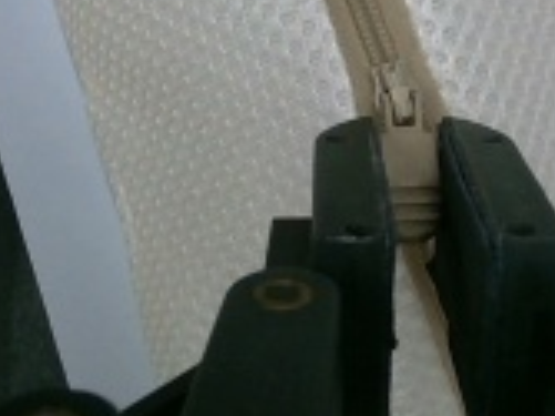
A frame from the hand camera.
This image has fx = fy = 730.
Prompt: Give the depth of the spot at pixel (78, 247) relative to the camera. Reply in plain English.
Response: The camera is separated from the spot at pixel (78, 247) by 17 centimetres.

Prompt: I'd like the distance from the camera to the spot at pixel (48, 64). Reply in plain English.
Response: From where the picture was taken, the spot at pixel (48, 64) is about 17 centimetres away.

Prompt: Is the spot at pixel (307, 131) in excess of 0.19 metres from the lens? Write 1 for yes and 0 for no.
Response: 0

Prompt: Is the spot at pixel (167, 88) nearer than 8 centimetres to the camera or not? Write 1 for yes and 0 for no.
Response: 0

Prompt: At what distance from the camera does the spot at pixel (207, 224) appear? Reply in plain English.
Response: The spot at pixel (207, 224) lies at roughly 12 centimetres from the camera.

